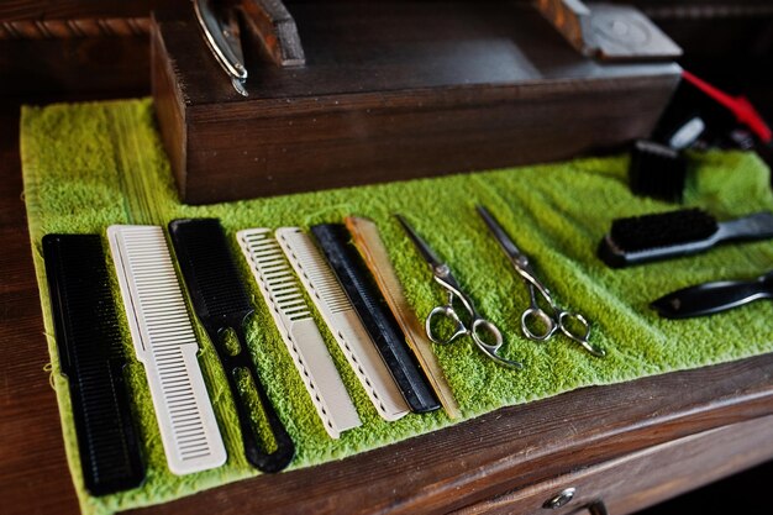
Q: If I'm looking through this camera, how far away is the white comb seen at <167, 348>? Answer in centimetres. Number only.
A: 76.2
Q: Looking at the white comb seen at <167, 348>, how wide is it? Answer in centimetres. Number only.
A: 4.0
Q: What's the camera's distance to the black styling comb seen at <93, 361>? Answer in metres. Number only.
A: 0.739
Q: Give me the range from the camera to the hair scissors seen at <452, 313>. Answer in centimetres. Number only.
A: 82.2
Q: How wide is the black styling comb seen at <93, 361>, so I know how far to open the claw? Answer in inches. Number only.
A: 1.6
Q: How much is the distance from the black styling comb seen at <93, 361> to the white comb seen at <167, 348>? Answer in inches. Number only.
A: 2.0
